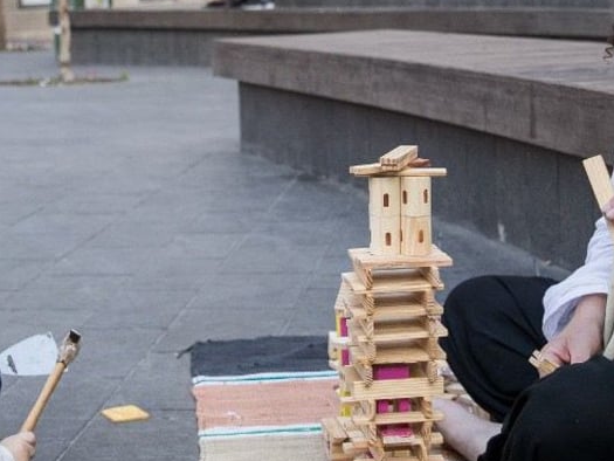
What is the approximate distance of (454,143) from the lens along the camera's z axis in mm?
6967

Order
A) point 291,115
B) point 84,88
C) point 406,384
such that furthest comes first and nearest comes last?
point 84,88
point 291,115
point 406,384

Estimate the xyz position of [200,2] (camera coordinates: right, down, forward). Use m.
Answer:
(-1.97, -4.24, 30.19)

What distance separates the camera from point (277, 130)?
923 cm

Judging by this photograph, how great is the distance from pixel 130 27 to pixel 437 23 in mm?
6316

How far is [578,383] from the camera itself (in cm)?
304

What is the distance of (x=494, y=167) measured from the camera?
21.4 feet

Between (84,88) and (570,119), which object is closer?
(570,119)

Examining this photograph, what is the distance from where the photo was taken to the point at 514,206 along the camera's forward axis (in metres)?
6.33

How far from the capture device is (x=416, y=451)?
3.20m

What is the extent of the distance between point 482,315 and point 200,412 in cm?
91

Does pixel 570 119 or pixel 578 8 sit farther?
pixel 578 8

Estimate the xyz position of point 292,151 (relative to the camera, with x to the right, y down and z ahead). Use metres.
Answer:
(-0.08, -0.44, 9.03)

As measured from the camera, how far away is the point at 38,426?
4354mm

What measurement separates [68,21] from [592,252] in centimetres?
1338

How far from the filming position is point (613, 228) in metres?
2.65

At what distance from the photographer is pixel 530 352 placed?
3.76 m

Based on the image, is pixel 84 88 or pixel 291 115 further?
pixel 84 88

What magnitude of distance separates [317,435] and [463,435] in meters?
0.49

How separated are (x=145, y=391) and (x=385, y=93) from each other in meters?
3.10

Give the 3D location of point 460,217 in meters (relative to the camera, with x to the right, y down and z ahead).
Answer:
(0.66, -0.06, 6.95)

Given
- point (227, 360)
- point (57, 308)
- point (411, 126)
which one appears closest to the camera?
point (227, 360)

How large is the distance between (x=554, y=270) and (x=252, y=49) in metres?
3.72
